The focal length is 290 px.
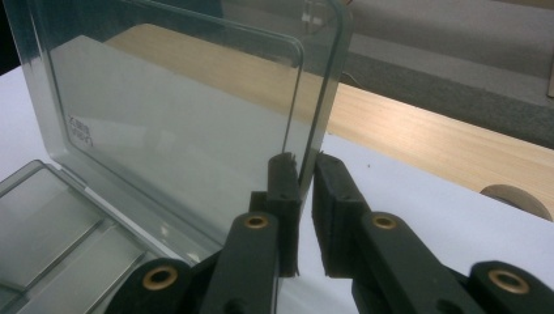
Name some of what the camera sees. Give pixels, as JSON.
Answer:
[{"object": "clear lid", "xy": [183, 118]}]

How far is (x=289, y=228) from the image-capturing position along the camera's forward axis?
0.077 metres

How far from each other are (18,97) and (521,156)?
1.697 ft

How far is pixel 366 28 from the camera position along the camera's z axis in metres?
1.698

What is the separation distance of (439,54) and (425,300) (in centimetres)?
174.4

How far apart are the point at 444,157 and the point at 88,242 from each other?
297 mm

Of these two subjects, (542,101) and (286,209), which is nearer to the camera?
(286,209)

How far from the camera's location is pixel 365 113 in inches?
11.77

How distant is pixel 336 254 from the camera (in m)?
0.079

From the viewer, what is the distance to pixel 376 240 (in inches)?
2.47

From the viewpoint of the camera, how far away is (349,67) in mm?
1461

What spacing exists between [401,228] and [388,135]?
228 mm

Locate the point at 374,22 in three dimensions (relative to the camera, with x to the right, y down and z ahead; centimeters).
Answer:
(59.8, -81.9, 172.9)

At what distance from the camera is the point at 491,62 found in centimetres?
140.7

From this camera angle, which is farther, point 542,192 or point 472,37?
point 472,37

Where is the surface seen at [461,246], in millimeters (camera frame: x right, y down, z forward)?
(121, 58, 183)

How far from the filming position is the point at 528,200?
22.2cm

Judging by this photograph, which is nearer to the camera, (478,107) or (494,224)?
(494,224)
